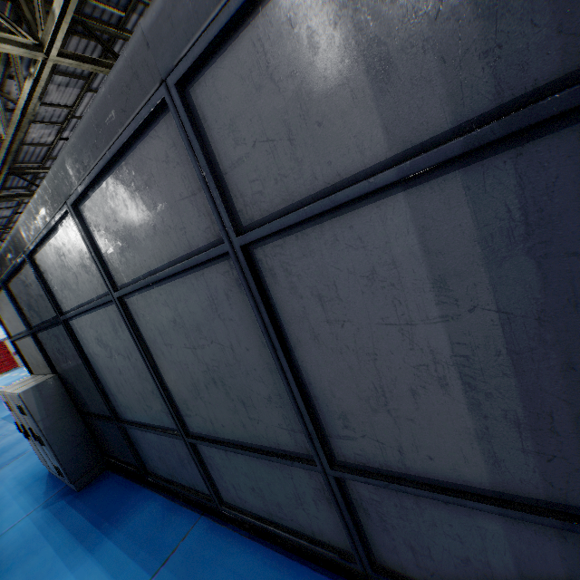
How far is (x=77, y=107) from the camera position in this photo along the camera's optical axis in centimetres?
914

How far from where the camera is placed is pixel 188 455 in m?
3.73

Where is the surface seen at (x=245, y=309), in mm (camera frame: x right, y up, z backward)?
(-338, -147, -2188)

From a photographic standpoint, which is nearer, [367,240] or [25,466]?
[367,240]

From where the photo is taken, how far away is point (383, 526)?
2207 millimetres

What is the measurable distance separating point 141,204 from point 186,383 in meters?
1.84

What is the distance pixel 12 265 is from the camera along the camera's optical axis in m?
4.71

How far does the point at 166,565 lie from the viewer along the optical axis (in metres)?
3.43

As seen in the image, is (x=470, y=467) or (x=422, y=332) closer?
(x=422, y=332)

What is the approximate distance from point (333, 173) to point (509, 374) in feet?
4.23

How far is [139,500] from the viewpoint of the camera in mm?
4680

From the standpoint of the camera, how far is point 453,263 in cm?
133

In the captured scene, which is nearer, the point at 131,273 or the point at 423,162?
the point at 423,162

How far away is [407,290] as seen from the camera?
1485 millimetres

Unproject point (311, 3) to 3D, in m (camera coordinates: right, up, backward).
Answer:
(0.09, 1.26, -1.27)

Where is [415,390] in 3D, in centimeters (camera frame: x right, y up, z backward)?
(72, -57, -166)

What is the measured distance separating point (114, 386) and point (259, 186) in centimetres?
407

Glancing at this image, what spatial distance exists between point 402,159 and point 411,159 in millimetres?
69

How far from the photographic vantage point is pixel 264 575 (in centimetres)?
293

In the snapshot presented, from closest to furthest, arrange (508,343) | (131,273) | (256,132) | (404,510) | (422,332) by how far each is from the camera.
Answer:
(508,343), (422,332), (256,132), (404,510), (131,273)

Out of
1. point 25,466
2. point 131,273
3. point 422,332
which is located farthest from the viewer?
point 25,466

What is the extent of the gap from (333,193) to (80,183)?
2.55 meters

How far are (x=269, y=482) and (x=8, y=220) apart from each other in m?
20.3
